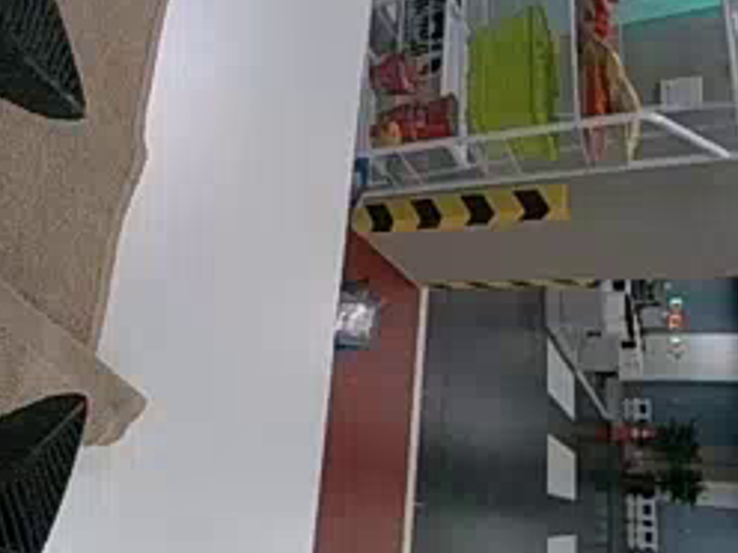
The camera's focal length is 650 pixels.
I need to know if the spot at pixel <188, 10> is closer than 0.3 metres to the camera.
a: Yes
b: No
b
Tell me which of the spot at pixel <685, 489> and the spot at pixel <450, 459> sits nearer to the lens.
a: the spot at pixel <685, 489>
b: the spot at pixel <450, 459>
b
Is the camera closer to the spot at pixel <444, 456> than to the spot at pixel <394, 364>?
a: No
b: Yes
a
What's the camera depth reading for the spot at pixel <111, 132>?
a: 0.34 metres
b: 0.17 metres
a
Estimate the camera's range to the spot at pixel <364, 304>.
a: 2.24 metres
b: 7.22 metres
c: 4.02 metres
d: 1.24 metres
a
